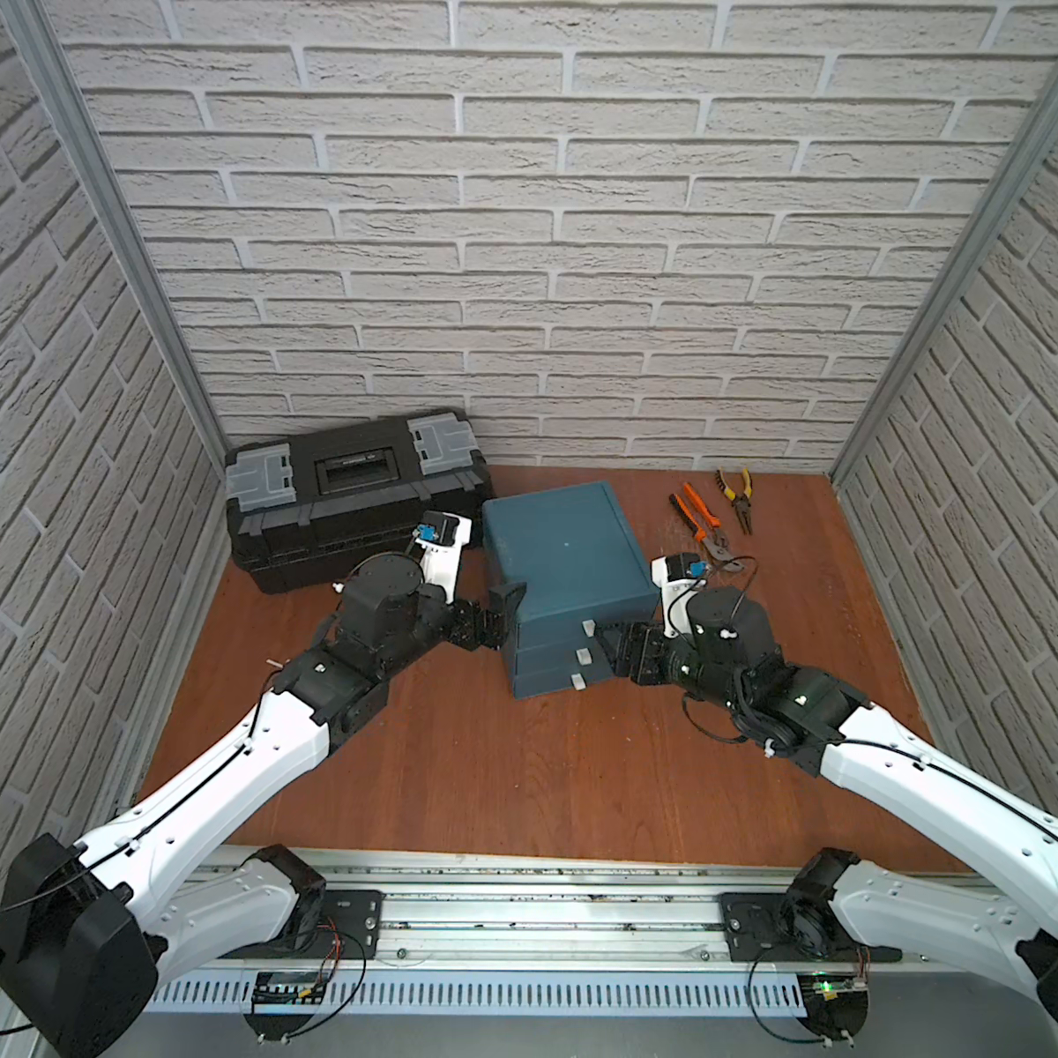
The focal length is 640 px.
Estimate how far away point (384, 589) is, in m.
0.567
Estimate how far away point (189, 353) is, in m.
1.058
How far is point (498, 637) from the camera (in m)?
0.680
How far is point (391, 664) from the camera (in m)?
0.610
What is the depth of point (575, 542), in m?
0.844
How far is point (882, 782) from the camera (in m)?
0.500
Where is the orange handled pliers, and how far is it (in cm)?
(718, 547), 111.7 cm
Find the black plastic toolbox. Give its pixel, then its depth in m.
(317, 510), 0.942 m
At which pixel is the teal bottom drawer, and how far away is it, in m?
(573, 676), 0.923 m
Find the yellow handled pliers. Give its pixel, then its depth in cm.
(741, 500), 118.8 cm
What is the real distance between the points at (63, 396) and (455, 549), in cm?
54.4
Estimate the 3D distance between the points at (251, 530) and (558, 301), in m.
0.583
